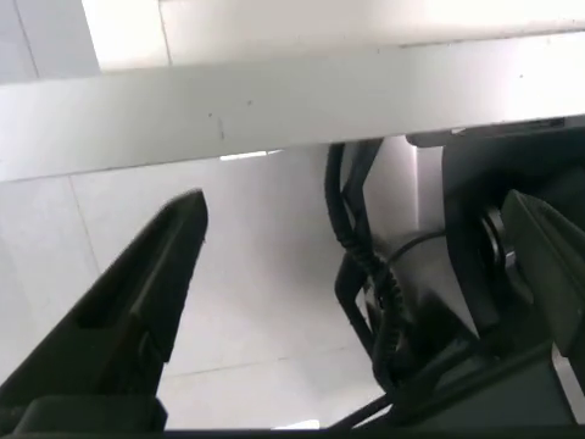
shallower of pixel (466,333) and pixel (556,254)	pixel (556,254)
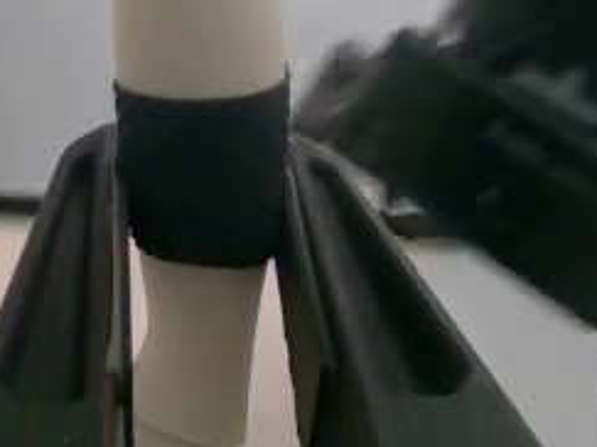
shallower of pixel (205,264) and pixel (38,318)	pixel (38,318)
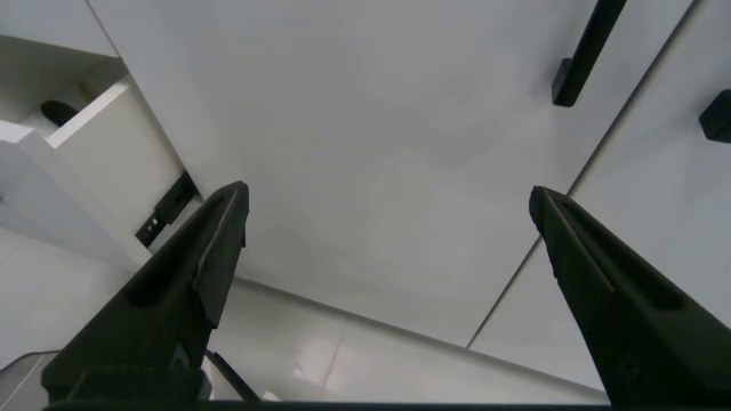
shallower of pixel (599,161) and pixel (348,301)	pixel (599,161)
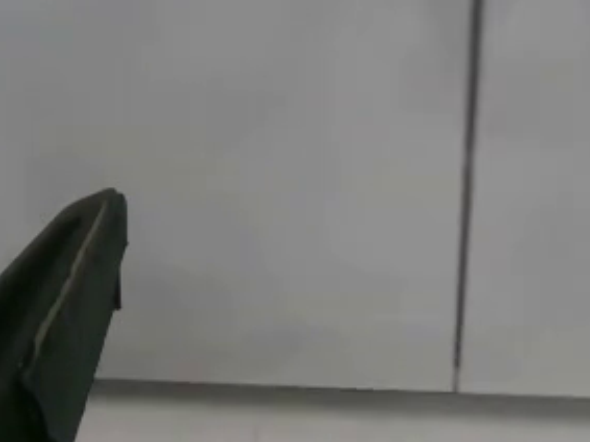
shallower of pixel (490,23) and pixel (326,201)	pixel (490,23)
